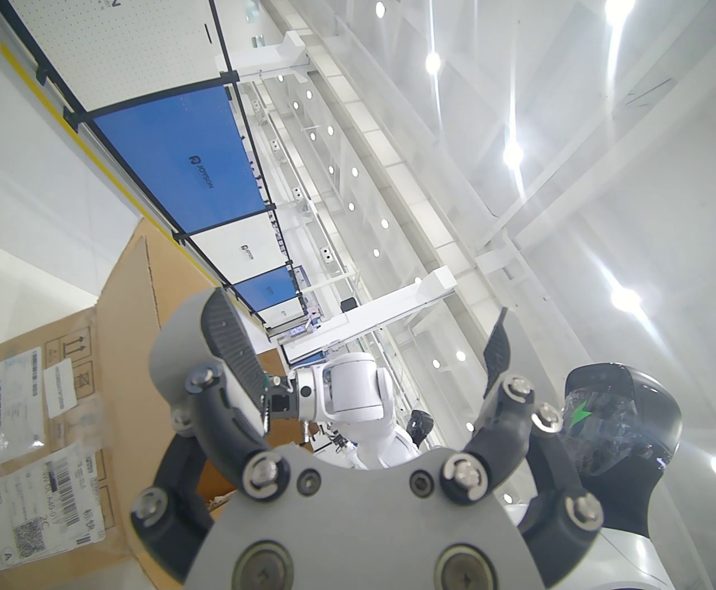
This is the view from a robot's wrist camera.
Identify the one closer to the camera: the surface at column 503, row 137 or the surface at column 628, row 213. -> The surface at column 628, row 213.
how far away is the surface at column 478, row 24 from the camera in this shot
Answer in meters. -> Around 4.12 meters.
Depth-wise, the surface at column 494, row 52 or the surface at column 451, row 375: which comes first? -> The surface at column 494, row 52.
